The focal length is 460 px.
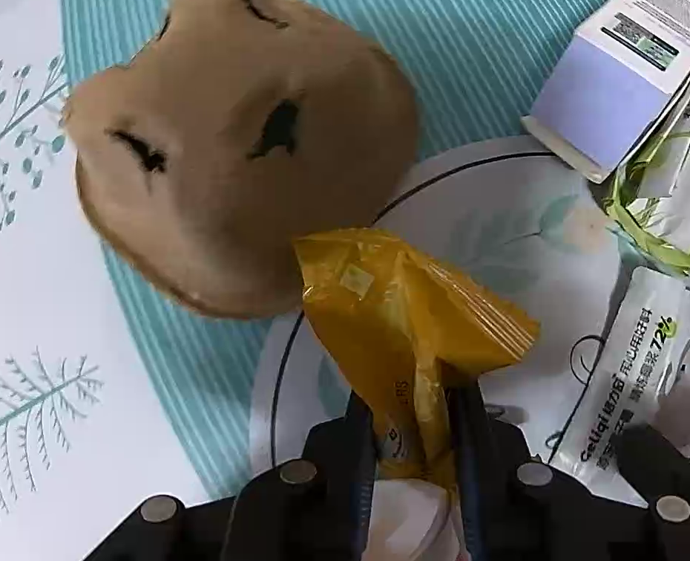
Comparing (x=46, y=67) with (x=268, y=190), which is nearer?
(x=268, y=190)

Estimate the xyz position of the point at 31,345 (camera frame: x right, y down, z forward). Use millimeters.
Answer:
(-105, 22, 124)

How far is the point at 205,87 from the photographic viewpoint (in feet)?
0.292

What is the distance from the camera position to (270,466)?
0.402 feet

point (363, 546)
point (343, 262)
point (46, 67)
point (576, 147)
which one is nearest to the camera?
point (363, 546)

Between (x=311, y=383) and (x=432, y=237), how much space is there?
5.4 cm

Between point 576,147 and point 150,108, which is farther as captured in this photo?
point 576,147

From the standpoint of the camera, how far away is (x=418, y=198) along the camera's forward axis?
0.423 ft

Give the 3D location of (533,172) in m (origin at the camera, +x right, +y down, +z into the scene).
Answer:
(0.058, -0.034, 0.130)

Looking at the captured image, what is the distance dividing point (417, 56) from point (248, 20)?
6.2cm

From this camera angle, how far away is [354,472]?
7.7 cm

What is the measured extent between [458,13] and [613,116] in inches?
2.66

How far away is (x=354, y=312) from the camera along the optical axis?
0.091 m

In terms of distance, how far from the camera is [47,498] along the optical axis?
4.75 inches

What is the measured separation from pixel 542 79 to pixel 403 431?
12.0 cm

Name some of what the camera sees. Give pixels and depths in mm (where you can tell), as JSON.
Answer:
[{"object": "crumpled brown paper bag", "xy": [237, 140], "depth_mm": 92}, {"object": "crumpled yellow plastic wrapper", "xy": [409, 310], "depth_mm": 89}, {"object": "worktop", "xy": [1, 230]}]

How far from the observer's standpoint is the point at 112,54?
0.431ft

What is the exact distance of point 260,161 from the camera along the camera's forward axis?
97mm
